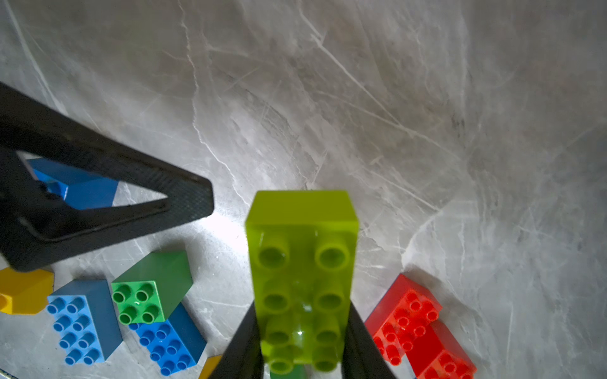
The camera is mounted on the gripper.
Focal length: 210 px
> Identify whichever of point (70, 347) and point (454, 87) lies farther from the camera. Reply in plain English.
Comparing point (454, 87) and point (70, 347), the more distant object is point (70, 347).
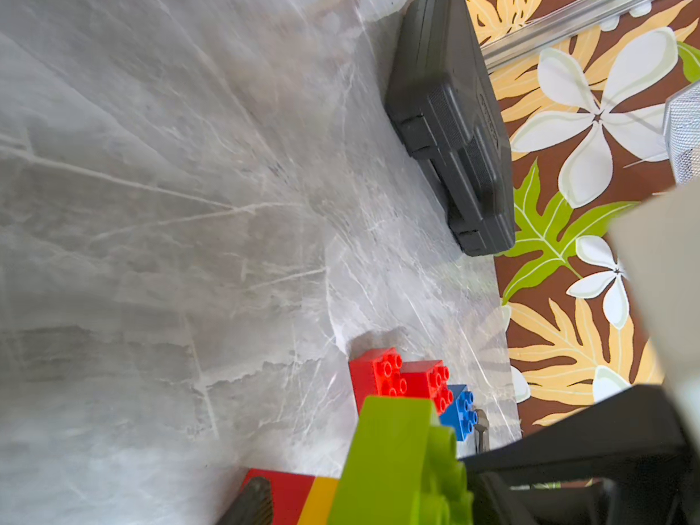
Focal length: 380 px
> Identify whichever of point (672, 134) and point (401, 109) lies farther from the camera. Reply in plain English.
Comparing point (401, 109) and point (672, 134), the more distant object is point (672, 134).
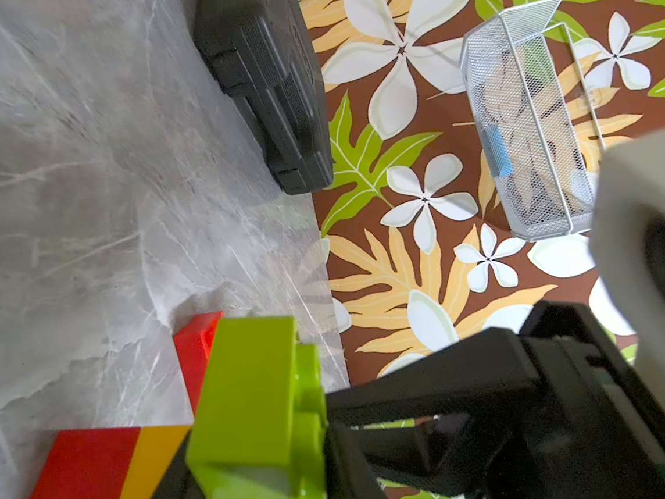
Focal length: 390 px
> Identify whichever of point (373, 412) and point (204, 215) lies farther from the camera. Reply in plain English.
Comparing point (204, 215) and point (373, 412), the more distant object is point (204, 215).
